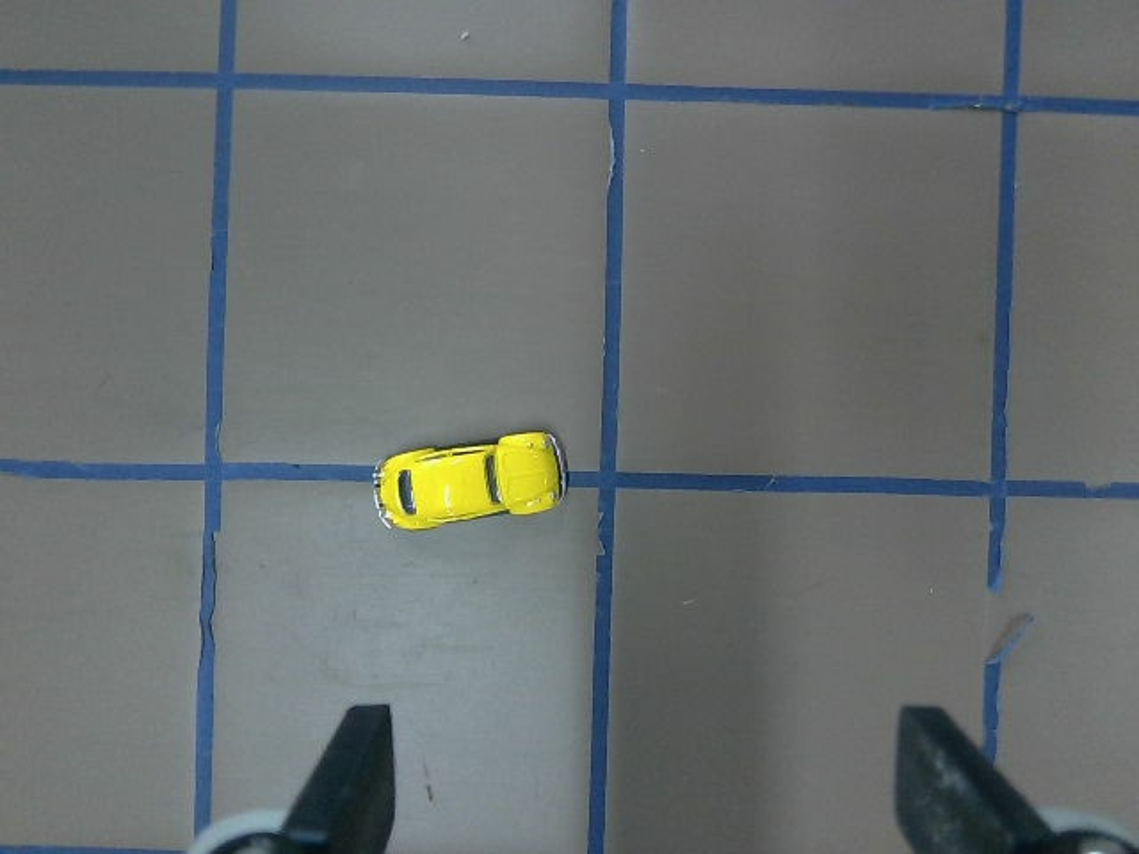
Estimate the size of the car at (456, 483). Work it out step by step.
Actual span ≈ 11.2 cm
Endpoints: (376, 495), (565, 468)
Apparent span = √((565 − 376)² + (495 − 468)²) = 191 px
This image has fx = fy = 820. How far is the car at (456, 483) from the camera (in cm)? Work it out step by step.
Depth = focal length × actual span ÷ apparent span = 820 × 11.2 ÷ 191 = 48.1 cm
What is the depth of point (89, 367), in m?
0.500
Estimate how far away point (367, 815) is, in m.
0.128
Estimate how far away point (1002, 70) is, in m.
0.508
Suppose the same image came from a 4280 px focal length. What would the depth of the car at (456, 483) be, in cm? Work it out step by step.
Depth = focal length × actual span ÷ apparent span = 4280 × 11.2 ÷ 191 = 251.0 cm
